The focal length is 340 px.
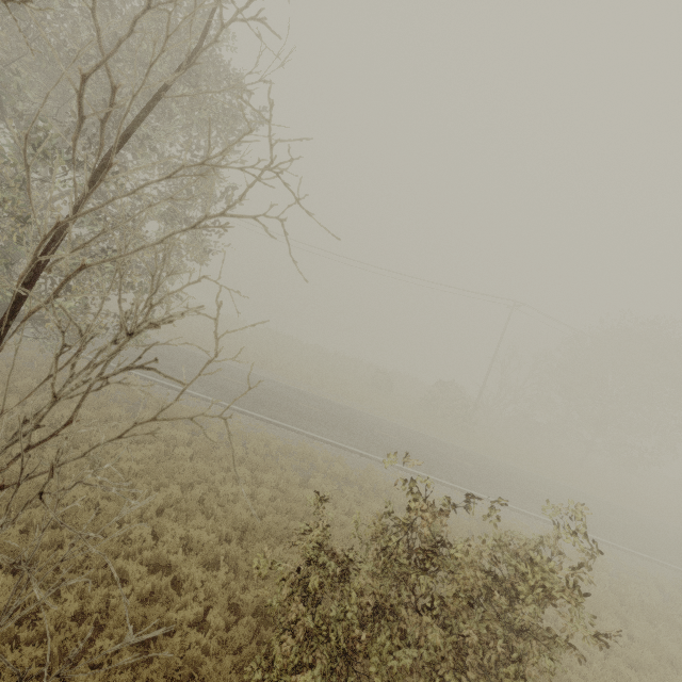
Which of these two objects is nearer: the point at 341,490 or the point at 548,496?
the point at 341,490

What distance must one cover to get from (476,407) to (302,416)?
55.4ft

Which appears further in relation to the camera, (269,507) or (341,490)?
(341,490)

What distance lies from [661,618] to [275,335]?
33.2 metres

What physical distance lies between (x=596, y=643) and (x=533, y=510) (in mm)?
14329

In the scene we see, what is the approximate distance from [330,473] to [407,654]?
29.3 feet

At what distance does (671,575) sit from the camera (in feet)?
53.6

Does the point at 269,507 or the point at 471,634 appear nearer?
the point at 471,634

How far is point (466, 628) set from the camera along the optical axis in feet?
17.8

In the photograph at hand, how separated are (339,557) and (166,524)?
5.07 metres

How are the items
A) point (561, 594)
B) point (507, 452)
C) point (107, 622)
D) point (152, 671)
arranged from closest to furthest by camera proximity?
point (561, 594), point (152, 671), point (107, 622), point (507, 452)

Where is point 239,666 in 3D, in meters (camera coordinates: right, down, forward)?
(-1.86, 5.94, 6.23)

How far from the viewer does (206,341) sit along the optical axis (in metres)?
28.2

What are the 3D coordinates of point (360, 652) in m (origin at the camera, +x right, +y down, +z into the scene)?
(0.36, 5.62, 6.14)

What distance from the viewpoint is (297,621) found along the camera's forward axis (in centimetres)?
520

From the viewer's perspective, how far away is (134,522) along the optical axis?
27.6 ft

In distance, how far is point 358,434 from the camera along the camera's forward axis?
19.4 m

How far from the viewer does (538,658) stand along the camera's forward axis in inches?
202

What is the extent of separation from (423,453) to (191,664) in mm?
15872

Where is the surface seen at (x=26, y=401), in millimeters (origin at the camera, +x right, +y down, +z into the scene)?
(-11060, 2115, 11977)

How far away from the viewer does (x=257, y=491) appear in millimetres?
11188

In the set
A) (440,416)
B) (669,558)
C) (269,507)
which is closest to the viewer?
(269,507)

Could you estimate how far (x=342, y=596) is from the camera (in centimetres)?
632
